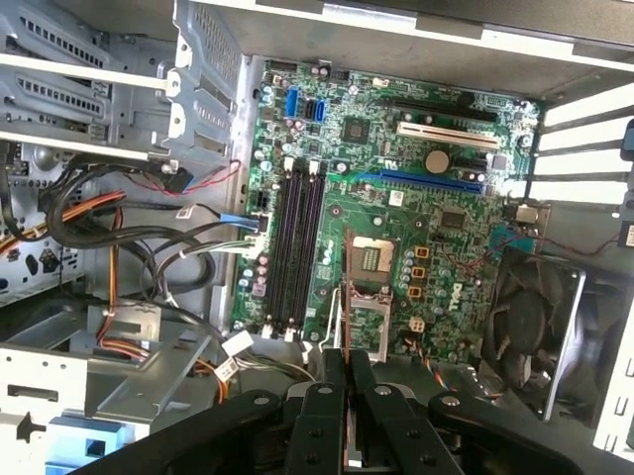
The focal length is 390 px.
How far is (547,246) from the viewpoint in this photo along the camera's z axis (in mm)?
302

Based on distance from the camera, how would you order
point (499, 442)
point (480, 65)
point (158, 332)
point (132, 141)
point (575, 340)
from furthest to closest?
point (132, 141)
point (158, 332)
point (480, 65)
point (575, 340)
point (499, 442)

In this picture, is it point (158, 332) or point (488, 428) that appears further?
point (158, 332)

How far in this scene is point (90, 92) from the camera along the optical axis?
31.7cm

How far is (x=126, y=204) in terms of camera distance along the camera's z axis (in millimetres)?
347

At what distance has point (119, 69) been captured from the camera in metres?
0.34

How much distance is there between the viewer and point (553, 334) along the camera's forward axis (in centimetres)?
23.2

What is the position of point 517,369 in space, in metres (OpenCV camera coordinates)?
(0.135, 0.086, 0.262)

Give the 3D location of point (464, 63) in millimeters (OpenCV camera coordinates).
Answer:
(108, -132, 287)

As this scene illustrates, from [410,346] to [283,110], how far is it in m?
0.24

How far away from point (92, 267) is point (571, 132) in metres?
0.43

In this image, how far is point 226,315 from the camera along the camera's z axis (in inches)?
14.48

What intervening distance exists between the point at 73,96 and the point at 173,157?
5.35 inches

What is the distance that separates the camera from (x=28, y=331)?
0.29 m

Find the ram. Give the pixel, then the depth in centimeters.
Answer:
[313, 237], 34.7 centimeters

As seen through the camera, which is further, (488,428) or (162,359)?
(162,359)

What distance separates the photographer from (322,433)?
0.279 feet

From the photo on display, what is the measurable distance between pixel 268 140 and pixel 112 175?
14.6 cm
